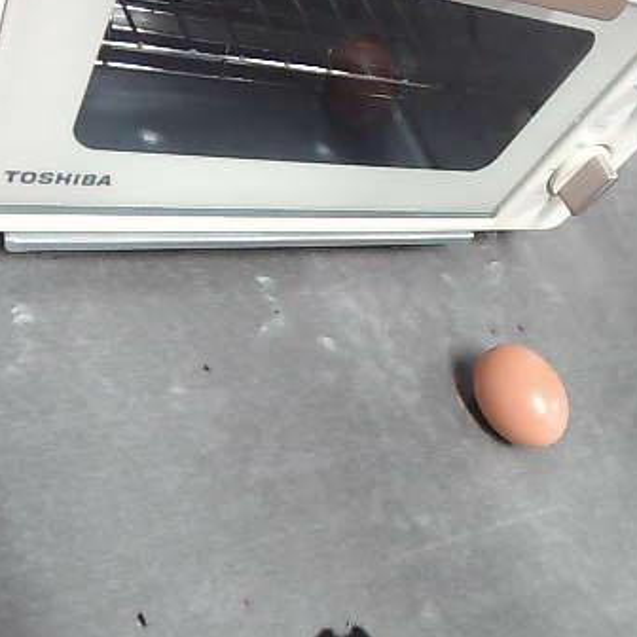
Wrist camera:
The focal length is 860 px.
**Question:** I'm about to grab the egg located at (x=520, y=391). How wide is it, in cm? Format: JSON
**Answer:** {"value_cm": 6.0}

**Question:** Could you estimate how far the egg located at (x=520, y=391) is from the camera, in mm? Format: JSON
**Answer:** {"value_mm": 450}

